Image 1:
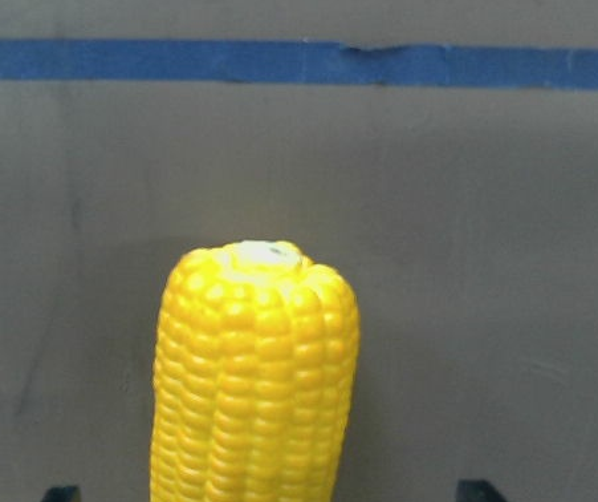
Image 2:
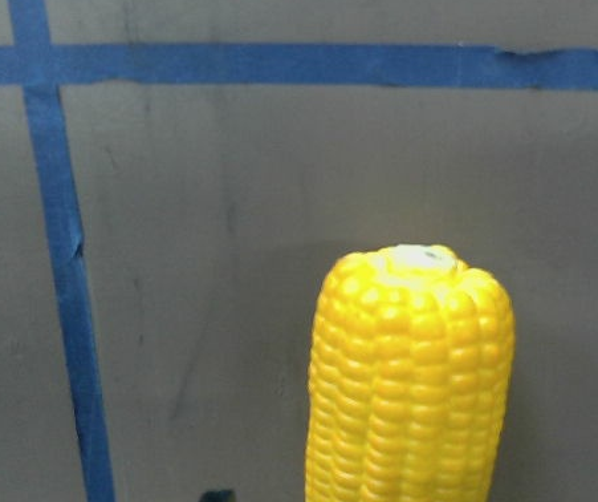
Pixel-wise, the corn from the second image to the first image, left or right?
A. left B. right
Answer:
A. left
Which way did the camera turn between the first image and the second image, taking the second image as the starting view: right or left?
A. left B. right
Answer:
B. right
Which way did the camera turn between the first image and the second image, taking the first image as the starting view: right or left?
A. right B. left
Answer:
B. left
